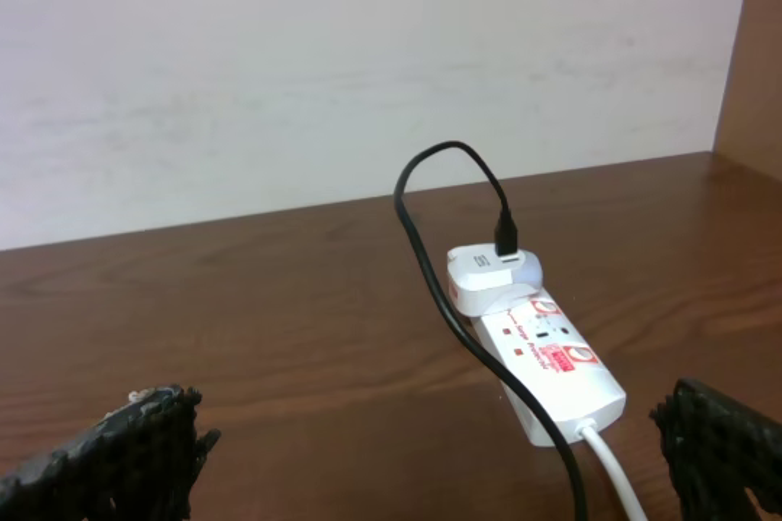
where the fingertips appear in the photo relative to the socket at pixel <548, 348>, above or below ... below
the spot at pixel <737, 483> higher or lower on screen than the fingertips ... lower
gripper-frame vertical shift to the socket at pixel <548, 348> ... 11.5 centimetres down
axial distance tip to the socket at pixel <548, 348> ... 19.1 centimetres
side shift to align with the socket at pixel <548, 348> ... 8.6 centimetres to the right
